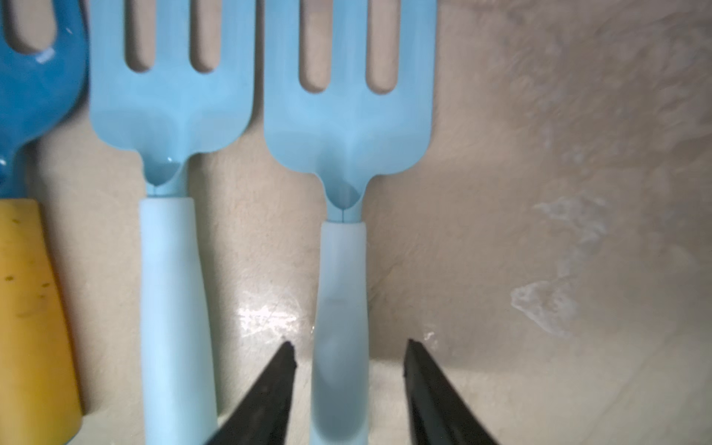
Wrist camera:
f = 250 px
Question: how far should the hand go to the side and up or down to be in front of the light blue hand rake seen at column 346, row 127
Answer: left 0.3 cm, up 7.4 cm

